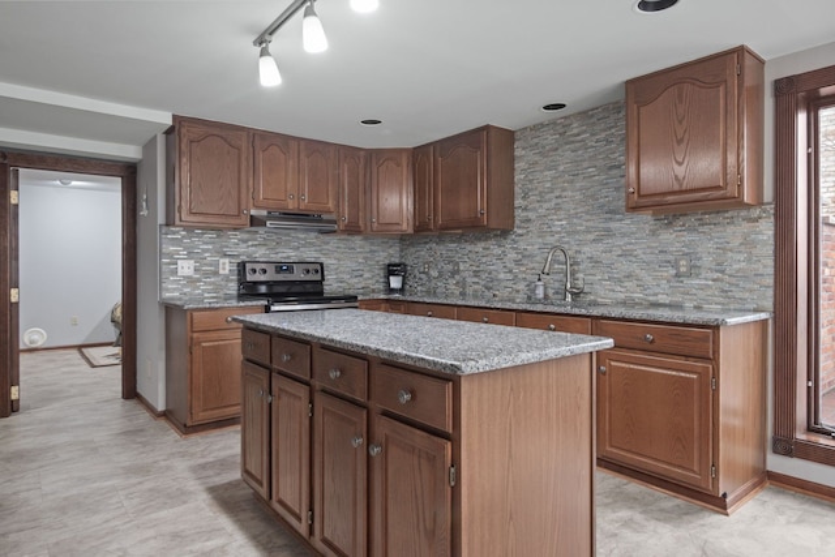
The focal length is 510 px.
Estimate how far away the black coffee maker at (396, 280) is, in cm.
505.9
